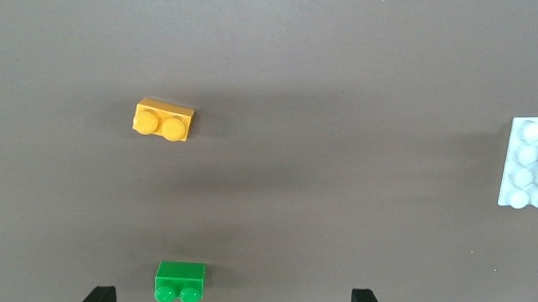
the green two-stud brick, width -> About 2.5 in.
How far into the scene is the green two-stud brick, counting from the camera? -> About 20.4 in.
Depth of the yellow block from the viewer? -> About 17.9 in.
